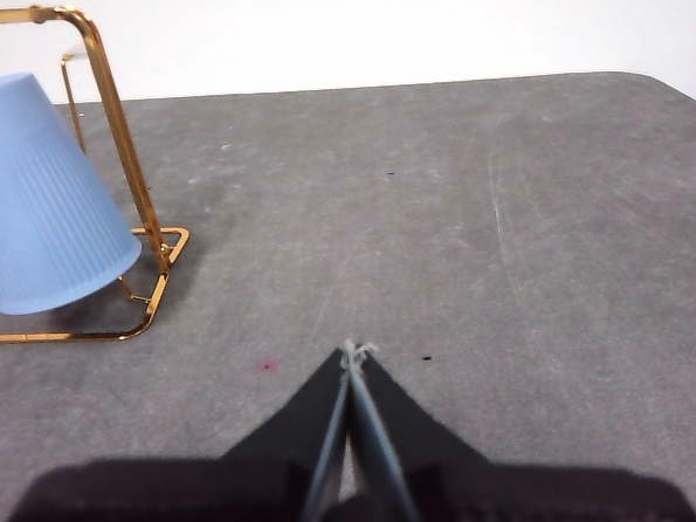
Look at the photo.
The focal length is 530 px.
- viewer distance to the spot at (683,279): 13.3 inches
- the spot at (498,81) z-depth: 28.3 inches
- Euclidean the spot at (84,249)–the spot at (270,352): 4.4 inches
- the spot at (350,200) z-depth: 17.7 inches
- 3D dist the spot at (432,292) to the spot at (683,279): 6.4 inches
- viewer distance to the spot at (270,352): 11.9 inches
